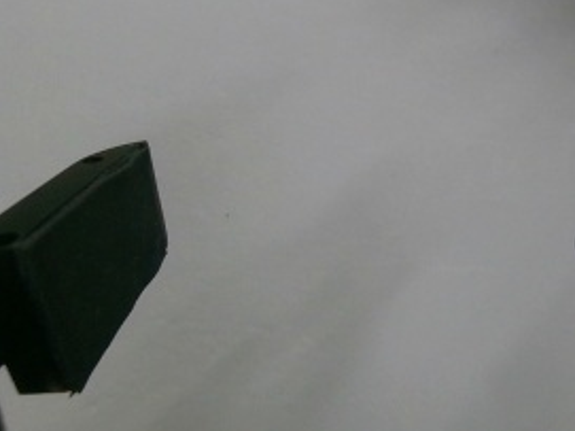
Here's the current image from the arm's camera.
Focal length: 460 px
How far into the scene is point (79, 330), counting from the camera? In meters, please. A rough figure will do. The camera is 0.07 m from point (79, 330).
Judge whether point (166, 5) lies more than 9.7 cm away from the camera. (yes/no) yes
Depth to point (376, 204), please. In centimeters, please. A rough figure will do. Approximately 19 cm.
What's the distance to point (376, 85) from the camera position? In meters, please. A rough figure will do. I'd estimate 0.22 m.
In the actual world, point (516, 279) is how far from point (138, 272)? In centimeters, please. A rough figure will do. 15 cm or so.
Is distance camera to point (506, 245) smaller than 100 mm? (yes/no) no
